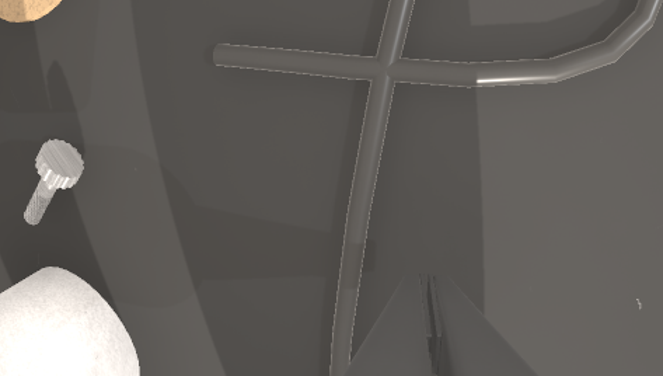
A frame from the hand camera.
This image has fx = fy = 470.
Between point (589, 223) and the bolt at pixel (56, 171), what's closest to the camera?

point (589, 223)

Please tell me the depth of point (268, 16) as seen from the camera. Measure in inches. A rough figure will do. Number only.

5

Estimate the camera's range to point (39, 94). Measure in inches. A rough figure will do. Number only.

7

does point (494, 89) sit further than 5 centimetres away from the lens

yes

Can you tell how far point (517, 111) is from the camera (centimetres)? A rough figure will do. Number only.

12

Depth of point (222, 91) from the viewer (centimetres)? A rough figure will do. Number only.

14

